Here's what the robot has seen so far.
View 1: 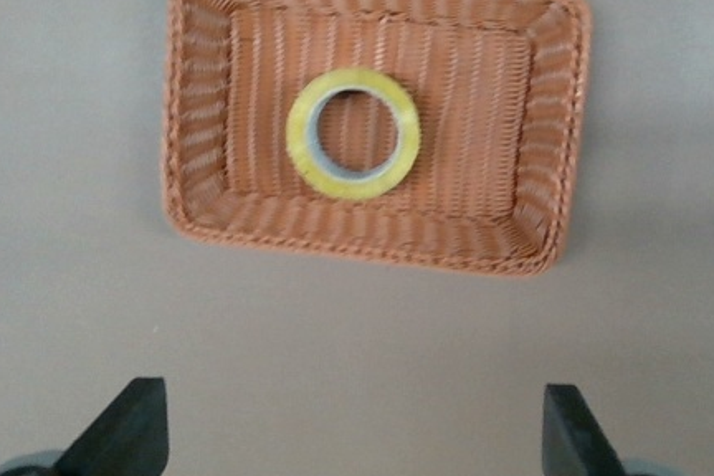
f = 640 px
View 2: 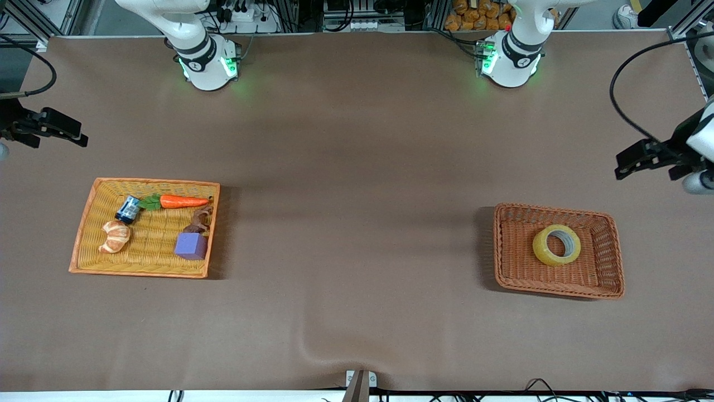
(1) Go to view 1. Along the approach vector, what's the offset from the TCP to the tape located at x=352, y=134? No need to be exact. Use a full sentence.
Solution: Along the gripper's pointing direction, the tape located at x=352, y=134 lies ahead of the fingertips by 44 centimeters.
